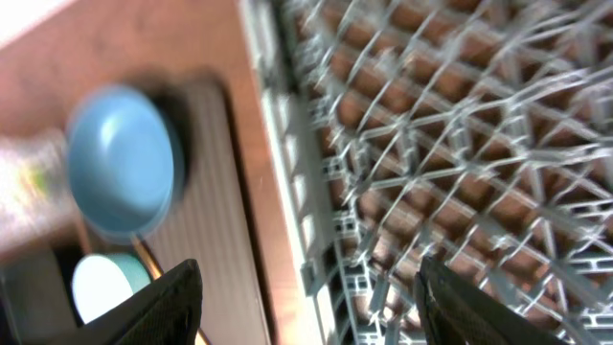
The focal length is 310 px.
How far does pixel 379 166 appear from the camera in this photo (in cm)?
33.3

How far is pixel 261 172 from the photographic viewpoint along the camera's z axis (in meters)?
0.40

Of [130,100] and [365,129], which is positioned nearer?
[365,129]

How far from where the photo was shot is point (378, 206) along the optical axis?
13.44 inches

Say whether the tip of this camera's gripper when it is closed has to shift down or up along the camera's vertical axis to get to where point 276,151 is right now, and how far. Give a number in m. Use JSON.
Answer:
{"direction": "up", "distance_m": 0.052}

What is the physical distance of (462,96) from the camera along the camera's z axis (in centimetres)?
30.3

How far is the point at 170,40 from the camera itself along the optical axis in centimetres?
42.8

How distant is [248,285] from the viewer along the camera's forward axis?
0.41 m

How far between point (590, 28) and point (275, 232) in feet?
1.20

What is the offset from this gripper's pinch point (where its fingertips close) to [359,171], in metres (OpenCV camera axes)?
(0.061, -0.035, 0.245)

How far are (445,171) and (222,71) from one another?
294 mm

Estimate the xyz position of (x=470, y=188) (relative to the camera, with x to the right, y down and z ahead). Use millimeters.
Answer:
(167, 17, 308)

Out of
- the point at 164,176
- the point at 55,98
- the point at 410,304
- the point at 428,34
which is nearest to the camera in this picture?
the point at 428,34

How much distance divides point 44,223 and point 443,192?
2.146ft

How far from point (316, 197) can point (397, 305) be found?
6.05 inches

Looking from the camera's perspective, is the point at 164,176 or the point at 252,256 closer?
the point at 252,256

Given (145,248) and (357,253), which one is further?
(145,248)

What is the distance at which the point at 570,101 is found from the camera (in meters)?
0.27

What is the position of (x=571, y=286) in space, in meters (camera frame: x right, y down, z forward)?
(0.242, 0.104, 0.278)

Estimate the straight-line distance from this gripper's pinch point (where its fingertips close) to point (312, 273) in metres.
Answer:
0.21

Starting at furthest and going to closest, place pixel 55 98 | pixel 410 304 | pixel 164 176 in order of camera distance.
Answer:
1. pixel 55 98
2. pixel 164 176
3. pixel 410 304

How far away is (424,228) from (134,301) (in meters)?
0.31

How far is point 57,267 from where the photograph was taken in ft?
1.63

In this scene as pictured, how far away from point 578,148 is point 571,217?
0.06m

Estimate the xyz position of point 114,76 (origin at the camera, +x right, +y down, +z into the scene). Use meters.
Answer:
(-0.288, -0.144, 0.469)

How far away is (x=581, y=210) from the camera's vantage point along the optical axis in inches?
10.74

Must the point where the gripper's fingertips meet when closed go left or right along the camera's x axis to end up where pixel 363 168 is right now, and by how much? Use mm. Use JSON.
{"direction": "right", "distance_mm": 65}
